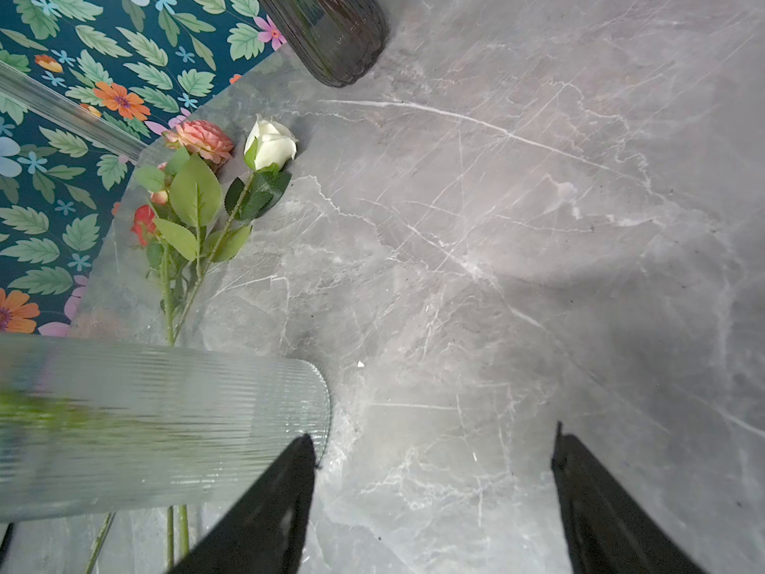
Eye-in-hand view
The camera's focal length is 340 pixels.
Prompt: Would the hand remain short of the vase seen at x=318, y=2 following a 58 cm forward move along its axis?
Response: nope

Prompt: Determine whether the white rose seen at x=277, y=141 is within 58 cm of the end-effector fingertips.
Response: yep

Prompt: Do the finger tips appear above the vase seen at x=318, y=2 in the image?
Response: nope

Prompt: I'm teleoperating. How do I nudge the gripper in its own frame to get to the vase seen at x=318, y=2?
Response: left 10.3 cm / up 14.2 cm / forward 32.9 cm

